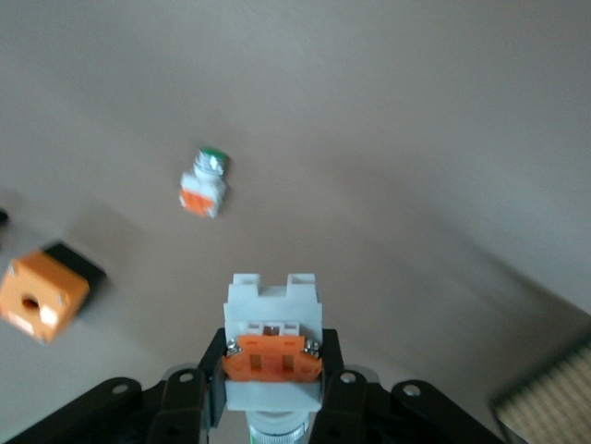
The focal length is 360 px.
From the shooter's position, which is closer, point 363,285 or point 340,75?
point 340,75

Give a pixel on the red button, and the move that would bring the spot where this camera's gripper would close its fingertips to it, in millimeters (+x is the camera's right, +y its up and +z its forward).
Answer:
[272,314], offset (1, 29, -31)

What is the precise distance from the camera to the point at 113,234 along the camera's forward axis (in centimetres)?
41.6

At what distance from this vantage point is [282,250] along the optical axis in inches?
15.63

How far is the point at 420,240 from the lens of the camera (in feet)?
1.229

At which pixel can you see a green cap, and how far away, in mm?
[205,182], 353 mm

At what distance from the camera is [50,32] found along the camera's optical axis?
348 millimetres

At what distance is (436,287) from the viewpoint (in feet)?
1.280

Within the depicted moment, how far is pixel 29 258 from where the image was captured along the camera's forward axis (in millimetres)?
385

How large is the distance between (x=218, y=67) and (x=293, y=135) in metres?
0.095

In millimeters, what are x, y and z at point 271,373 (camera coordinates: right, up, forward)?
(-10, -54, 130)

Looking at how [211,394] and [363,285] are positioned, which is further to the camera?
[363,285]

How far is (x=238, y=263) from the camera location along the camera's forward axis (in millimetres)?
409

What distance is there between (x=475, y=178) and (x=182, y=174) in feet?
0.978

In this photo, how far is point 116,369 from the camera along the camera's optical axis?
485mm

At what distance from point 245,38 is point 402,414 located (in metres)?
0.331

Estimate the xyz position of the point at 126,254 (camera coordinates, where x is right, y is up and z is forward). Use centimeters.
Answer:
(-20.5, -3.4, 42.3)

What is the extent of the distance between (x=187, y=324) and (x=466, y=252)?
1.102ft

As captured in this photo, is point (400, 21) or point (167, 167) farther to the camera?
point (167, 167)
